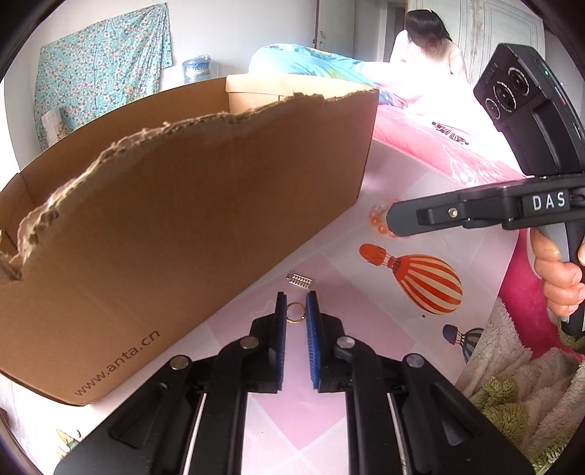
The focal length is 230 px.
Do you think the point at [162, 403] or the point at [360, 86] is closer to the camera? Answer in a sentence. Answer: That's the point at [162, 403].
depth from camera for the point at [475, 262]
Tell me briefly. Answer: Estimated at 0.156 metres.
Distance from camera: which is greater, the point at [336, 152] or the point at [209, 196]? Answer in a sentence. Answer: The point at [336, 152] is deeper.
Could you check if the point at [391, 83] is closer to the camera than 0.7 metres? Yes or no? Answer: Yes
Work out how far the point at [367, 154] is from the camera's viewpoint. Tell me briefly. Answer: About 0.167 metres.
